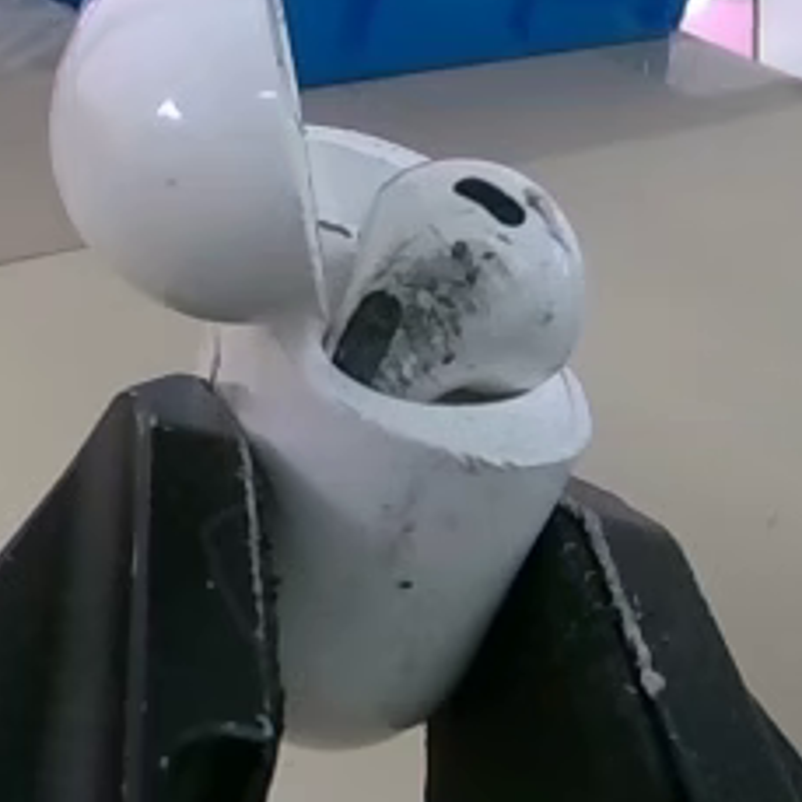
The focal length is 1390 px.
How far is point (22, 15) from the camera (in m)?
0.442
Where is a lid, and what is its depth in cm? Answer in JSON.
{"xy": [176, 131], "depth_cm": 6.4}
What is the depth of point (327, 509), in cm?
7.2
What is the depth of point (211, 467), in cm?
7.3
